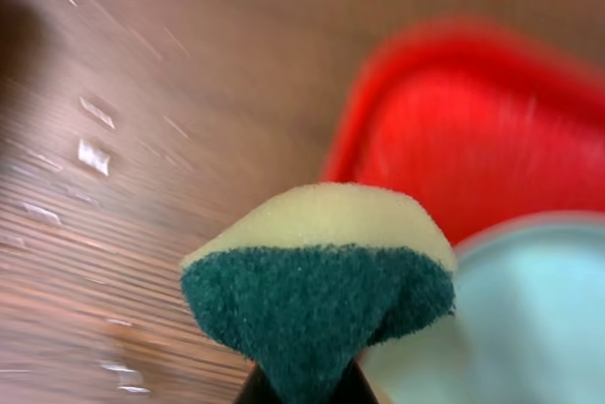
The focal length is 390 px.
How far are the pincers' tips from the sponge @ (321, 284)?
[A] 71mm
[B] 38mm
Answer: [B] 38mm
